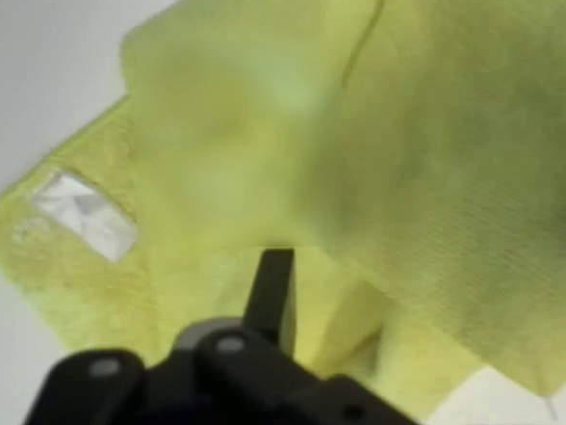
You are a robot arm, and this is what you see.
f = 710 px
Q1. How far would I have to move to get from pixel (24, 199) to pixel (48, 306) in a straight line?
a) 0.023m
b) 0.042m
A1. b

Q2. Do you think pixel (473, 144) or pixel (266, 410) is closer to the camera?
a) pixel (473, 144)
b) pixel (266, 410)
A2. b

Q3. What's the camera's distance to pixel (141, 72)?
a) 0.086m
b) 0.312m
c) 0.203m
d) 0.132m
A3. c

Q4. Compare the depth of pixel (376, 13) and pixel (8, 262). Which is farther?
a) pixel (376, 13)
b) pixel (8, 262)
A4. b

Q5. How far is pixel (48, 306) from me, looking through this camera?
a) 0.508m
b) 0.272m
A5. b

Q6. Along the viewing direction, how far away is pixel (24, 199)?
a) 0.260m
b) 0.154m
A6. a

